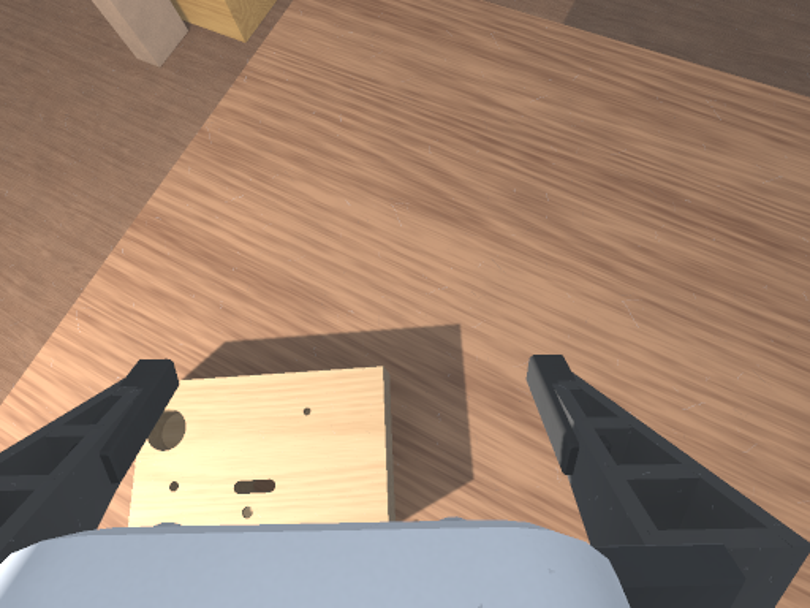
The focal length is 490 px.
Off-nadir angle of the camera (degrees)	19
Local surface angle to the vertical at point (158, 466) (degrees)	90
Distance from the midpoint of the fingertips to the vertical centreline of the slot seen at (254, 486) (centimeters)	12.4
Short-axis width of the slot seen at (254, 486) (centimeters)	0.9
